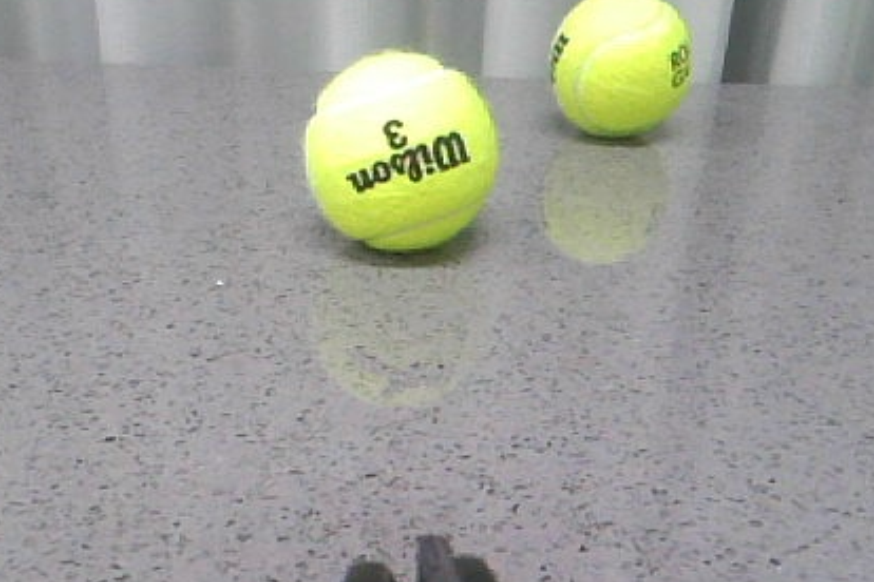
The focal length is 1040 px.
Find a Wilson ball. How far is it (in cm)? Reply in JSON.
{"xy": [404, 148], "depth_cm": 32.8}
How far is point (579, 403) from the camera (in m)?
0.278
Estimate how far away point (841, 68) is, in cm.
61.1
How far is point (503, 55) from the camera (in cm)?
58.9
